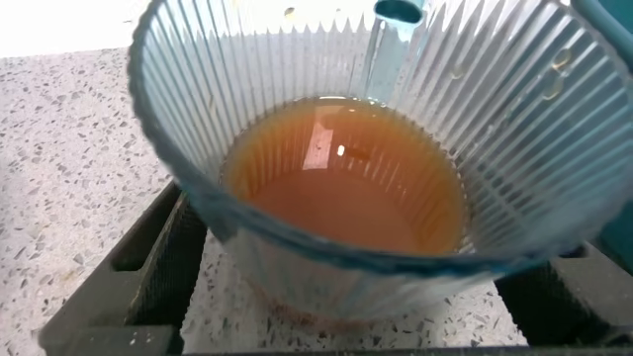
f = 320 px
Question: the depth at the surface at x=30, y=209?
Answer: 15.0cm

Question: If I'm looking through this camera, how far away is the surface at x=177, y=245?
Answer: 8.5cm

Question: What is the distance between the camera and the surface at x=24, y=66?
Answer: 20.3cm

Question: Calculate the distance from the surface at x=576, y=337 to the surface at x=30, y=209.
Answer: 20.7cm

Question: Can you measure the surface at x=237, y=298 to the surface at x=242, y=281?
Answer: 0.7cm

